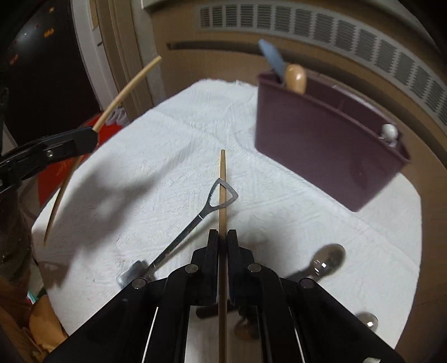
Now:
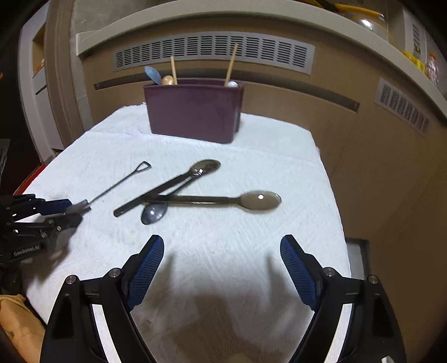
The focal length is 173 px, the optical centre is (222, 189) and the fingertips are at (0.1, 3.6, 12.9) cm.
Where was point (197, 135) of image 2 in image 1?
[326, 187]
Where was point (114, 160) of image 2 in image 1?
[194, 193]
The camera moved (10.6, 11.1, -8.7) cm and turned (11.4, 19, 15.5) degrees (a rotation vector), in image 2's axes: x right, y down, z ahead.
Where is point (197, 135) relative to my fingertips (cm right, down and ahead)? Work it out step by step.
Match in image 1: (326, 187)
Lens distortion: noticeable, but triangulation still works here
Without the rotation = (326, 187) rotated by (-11.4, -19, -15.5) degrees = (260, 202)
Parallax in y = 202 - 135 = 67 px
Pixels from centre = 202 - 189 = 13 px
Depth = (focal length × move down - pixels from centre × move ahead) / parallax = (173 × 11.1 - 13 × (-8.7)) / 67 = (1920.3 - (-113.1)) / 67 = 2033.4 / 67 = 30.3 cm
Right of the camera ≈ -4.5 cm
Down from the camera ≈ -9.9 cm
Offset = (right, down, depth) - fingertips = (-4.5, -9.9, 30.3) - (0.1, 3.6, 12.9) = (-4.6, -13.5, 17.4) cm
Is that point where the fingertips would close? no
